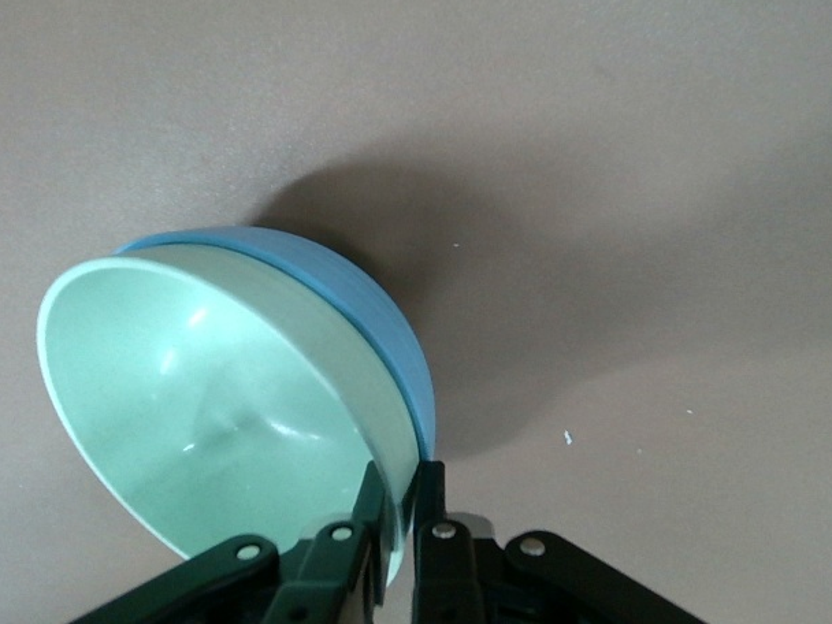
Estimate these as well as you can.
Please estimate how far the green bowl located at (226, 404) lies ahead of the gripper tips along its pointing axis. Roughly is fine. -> About 0.05 metres.
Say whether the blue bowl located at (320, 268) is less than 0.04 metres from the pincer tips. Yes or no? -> No.
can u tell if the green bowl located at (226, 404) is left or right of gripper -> Left.
